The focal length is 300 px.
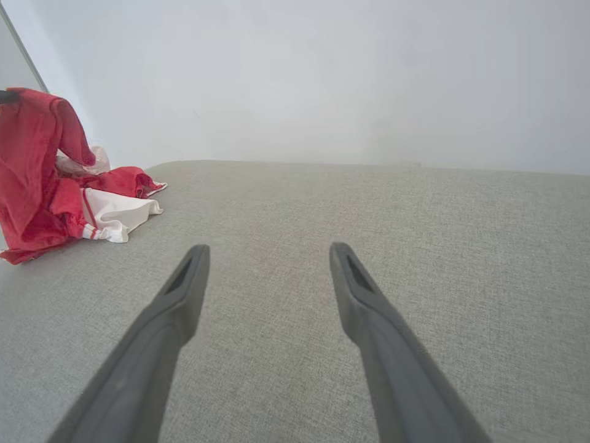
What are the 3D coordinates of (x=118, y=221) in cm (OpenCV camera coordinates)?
(-21.3, 0.0, 35.0)

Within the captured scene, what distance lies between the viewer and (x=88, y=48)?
0.86 m

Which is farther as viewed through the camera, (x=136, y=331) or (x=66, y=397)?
(x=66, y=397)

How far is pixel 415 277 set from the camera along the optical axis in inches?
9.04

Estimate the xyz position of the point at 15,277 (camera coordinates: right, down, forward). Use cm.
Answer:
(-36.1, 7.2, 35.5)

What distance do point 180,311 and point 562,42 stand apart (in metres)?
0.59

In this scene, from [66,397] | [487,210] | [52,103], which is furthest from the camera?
[52,103]

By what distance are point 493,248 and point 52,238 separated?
48.2 centimetres

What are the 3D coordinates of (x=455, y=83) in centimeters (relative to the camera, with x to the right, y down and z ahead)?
(26.1, -22.3, 51.3)

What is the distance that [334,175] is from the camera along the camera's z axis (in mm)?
410

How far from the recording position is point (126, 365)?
2.43 inches

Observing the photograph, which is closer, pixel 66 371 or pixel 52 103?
pixel 66 371

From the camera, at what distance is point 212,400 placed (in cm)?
18.4

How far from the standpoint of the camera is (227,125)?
2.551ft

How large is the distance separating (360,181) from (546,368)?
0.26 m

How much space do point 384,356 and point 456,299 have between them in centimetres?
16.6

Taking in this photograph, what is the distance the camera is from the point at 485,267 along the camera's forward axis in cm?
22.7

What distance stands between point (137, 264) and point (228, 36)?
55.5 cm

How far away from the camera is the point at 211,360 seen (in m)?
0.20

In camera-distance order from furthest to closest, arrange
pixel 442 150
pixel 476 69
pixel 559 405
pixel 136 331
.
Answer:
pixel 442 150 > pixel 476 69 > pixel 559 405 > pixel 136 331

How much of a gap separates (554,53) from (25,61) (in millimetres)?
1291

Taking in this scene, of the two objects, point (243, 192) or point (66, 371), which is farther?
point (243, 192)

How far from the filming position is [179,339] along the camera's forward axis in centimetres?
8.0
